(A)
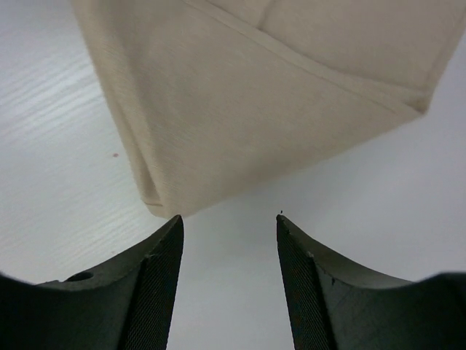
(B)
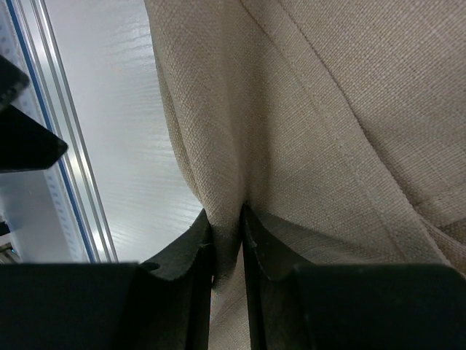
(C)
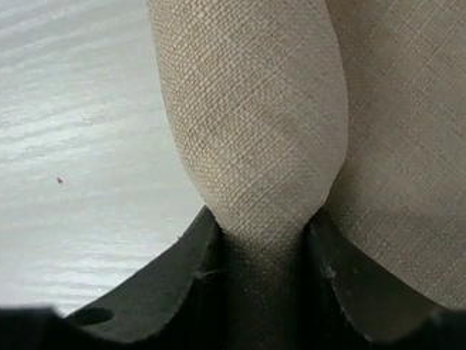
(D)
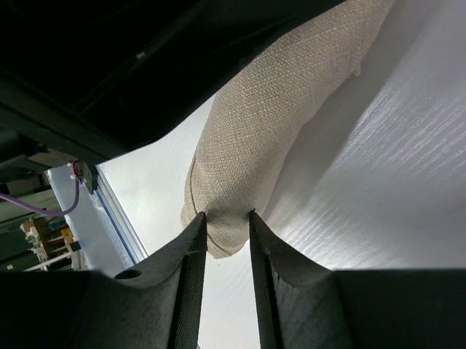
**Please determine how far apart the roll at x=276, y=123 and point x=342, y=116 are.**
Estimated: 3 cm.

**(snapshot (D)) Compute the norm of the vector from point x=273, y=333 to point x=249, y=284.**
It comes to 15 cm.

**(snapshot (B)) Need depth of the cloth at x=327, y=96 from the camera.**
The depth is 10 cm.

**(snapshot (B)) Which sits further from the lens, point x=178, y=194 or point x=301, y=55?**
Point x=178, y=194 is further away.

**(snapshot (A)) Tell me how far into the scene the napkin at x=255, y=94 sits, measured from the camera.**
Close to 24 cm.

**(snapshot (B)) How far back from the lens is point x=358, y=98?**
10 cm or so.

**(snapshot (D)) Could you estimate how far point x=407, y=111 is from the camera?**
10 cm, roughly.

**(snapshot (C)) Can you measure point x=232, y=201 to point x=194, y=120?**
They're about 2 cm apart.

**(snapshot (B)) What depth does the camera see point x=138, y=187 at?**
Maybe 22 cm.

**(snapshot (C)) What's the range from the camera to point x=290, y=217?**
12 cm from the camera.

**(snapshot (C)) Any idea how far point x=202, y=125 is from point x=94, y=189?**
Estimated: 8 cm.

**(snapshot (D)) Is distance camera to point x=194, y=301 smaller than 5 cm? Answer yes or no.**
No

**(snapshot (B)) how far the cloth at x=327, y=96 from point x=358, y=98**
Somewhere around 1 cm.

